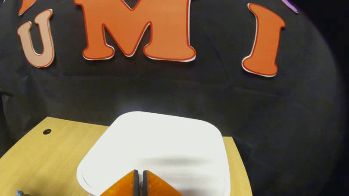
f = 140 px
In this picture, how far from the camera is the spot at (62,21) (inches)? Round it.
11

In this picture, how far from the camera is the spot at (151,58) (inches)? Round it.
15

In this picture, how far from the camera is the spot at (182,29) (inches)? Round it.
13

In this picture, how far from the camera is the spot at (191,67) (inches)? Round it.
15

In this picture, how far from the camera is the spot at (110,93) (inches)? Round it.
18

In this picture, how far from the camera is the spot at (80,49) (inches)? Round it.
14

